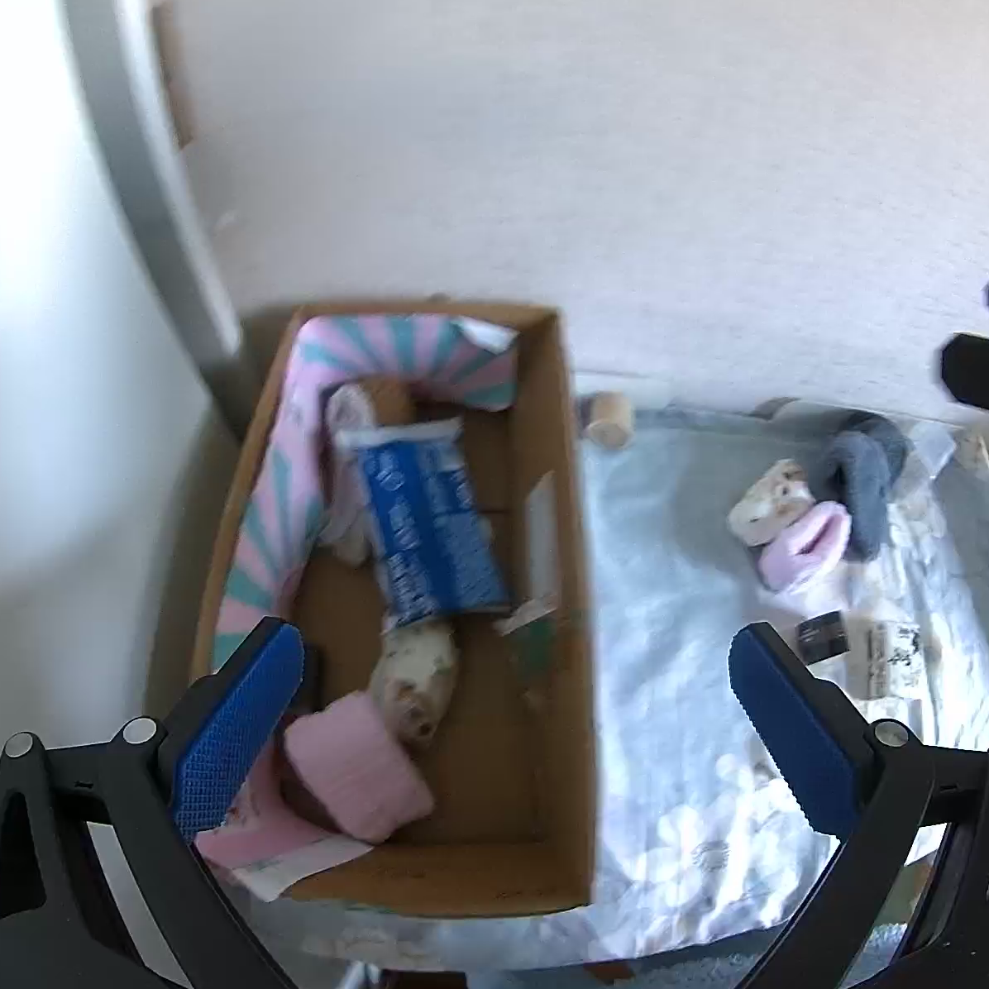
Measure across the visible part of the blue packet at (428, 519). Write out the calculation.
Real size ≈ 6.8 cm
Edges: (370, 536), (475, 507)
Size in the image = √((475 − 370)² + (536 − 507)²) = 109 px
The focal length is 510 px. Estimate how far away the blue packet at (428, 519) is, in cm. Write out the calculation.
Depth = focal length × real size / size in the image = 510 × 6.8 / 109 = 31.8 cm
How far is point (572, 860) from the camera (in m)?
0.207
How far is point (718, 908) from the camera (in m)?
0.259
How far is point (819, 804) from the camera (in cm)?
6.5
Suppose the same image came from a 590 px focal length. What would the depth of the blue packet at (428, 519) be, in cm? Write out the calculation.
Depth = focal length × real size / size in the image = 590 × 6.8 / 109 = 36.8 cm
